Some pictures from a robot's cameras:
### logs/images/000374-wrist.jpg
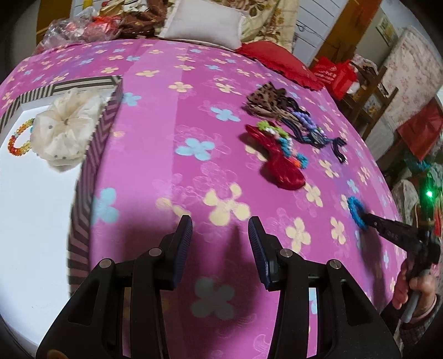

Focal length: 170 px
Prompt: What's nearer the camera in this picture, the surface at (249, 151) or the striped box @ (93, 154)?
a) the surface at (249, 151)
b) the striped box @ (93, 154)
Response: b) the striped box @ (93, 154)

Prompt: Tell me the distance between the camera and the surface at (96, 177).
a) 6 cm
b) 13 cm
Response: b) 13 cm

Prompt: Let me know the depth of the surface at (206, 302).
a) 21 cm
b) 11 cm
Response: b) 11 cm

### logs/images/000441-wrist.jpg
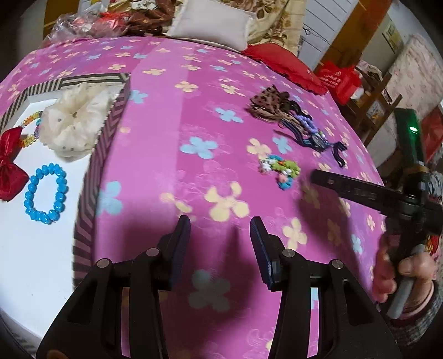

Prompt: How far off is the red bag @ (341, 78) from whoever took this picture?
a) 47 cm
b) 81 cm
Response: b) 81 cm

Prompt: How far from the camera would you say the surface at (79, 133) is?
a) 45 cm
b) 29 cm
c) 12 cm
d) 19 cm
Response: c) 12 cm

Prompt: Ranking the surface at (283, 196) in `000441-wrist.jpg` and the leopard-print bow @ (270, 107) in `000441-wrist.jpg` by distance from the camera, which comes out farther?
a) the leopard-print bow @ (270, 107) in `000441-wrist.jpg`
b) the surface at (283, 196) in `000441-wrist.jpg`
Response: a) the leopard-print bow @ (270, 107) in `000441-wrist.jpg`

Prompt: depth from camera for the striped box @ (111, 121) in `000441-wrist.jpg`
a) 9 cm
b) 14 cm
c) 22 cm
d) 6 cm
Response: b) 14 cm

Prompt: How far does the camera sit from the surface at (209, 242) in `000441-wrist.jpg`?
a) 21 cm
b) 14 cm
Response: b) 14 cm

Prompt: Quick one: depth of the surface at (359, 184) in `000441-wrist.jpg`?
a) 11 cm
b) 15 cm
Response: a) 11 cm

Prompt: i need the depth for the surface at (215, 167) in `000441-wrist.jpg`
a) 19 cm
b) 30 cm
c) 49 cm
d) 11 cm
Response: a) 19 cm

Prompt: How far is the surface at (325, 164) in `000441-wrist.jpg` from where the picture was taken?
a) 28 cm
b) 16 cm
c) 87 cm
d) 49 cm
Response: a) 28 cm

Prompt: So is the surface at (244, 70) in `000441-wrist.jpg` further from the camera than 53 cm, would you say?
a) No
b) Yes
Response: a) No

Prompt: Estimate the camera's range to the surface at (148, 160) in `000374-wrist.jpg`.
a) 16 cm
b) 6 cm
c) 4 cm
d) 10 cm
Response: a) 16 cm

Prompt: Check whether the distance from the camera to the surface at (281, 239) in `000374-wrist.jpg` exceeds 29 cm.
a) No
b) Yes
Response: a) No

